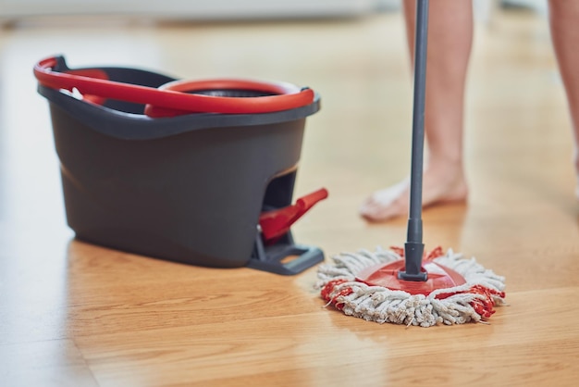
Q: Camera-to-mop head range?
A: 1.98 m
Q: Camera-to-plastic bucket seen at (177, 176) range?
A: 2.17 m
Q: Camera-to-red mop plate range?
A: 2.03 m
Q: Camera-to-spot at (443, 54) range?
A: 2.52 m
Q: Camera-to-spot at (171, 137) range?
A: 2.15 m
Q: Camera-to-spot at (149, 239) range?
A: 2.25 m
